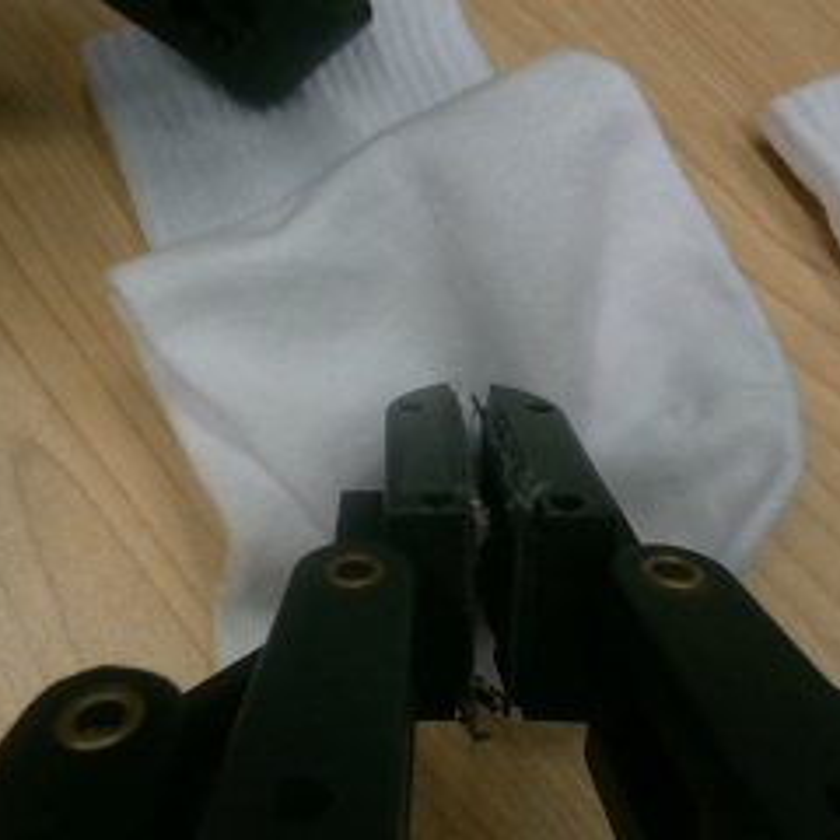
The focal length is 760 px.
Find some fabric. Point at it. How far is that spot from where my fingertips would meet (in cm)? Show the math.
Where the fingertips would meet: pixel (451, 463), depth ≈ 11.2 cm
Fabric: pixel (498, 253), depth ≈ 9.8 cm
Forward = object depth − fingertip depth = 9.8 − 11.2 = -1.4 cm
Right of the fingertips ≈ 0.5 cm
Down from the fingertips ≈ -2.8 cm
Straight-line distance = √(forward² + right² + down²) = √((-1.4)² + 0.5² + (-2.8)²) = 3.2 cm
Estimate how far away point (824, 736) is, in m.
0.049
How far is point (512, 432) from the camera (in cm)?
8.5
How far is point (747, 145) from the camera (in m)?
0.145
